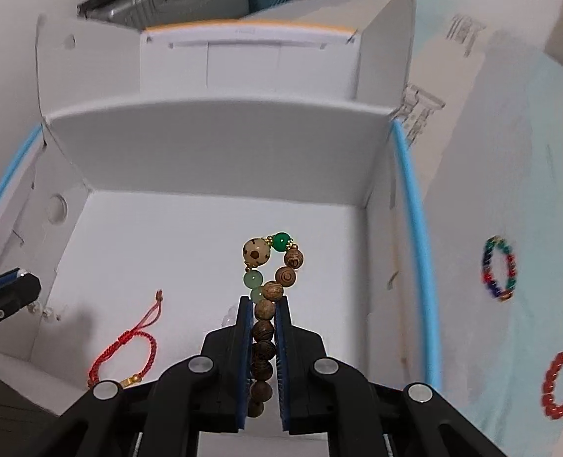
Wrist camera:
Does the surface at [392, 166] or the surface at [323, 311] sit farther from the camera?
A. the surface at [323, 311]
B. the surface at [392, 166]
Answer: A
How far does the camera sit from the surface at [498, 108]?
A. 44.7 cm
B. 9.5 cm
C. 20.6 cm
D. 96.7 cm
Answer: A
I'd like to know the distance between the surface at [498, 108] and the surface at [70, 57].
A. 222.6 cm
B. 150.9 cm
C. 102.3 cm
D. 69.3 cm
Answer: D
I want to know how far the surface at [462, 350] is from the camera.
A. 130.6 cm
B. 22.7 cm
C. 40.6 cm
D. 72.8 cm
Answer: B
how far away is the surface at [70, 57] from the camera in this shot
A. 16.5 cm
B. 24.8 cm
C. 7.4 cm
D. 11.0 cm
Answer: B
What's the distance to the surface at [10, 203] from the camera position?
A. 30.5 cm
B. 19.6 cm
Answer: B
